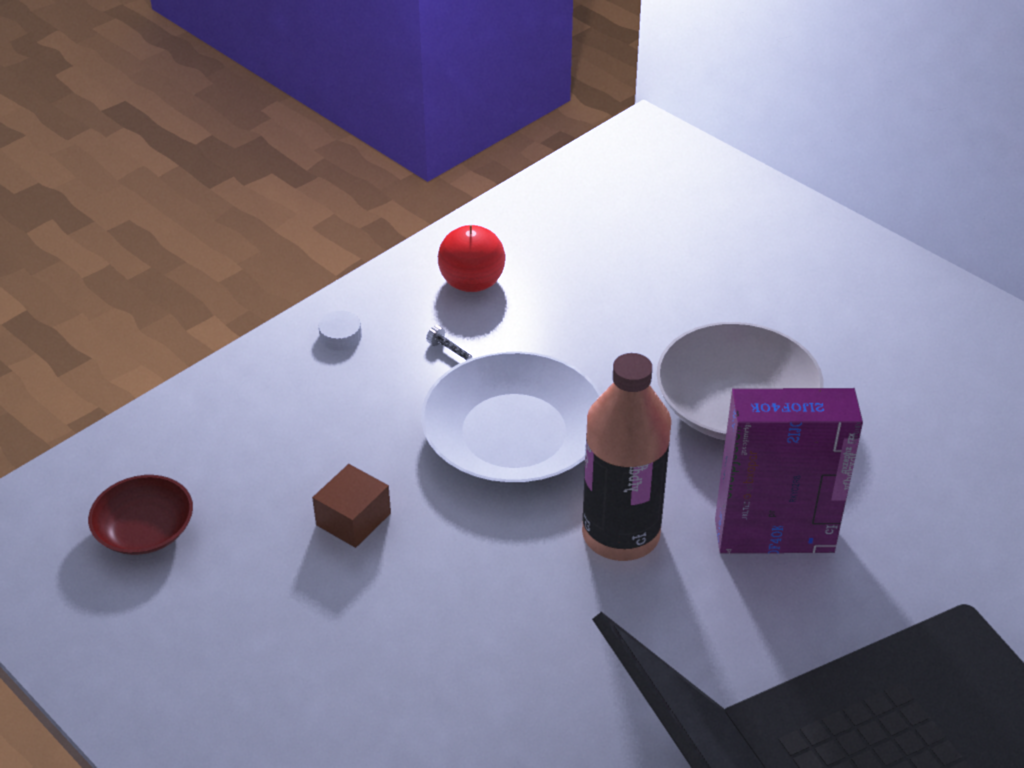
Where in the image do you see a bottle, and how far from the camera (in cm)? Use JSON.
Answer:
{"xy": [626, 463], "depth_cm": 120.5}

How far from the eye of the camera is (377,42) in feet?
8.600

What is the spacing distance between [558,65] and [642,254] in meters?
1.328

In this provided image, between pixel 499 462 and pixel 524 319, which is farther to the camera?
pixel 524 319

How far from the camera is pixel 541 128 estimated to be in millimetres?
2847

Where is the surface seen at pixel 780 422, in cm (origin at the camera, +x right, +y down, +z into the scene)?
(20.4, 2.9, 118.5)

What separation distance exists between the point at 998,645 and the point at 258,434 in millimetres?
651

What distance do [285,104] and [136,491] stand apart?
66.82 inches

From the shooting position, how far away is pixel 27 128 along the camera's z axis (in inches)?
112.24

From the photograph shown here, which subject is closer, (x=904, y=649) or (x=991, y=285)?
(x=904, y=649)

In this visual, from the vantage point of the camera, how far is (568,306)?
4.981 feet

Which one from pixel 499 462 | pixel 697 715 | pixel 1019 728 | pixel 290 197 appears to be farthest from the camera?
pixel 290 197

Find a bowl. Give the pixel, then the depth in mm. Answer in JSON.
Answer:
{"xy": [140, 514], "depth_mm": 1319}

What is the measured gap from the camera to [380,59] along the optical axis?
2.640 m

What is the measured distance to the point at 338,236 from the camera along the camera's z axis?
2.619 metres

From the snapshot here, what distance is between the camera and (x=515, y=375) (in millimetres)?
1429

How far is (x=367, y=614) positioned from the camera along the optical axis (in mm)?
1246

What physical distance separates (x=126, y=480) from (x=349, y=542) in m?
0.200

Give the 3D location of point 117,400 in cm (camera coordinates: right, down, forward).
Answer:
(-59.1, 2.5, 233.4)
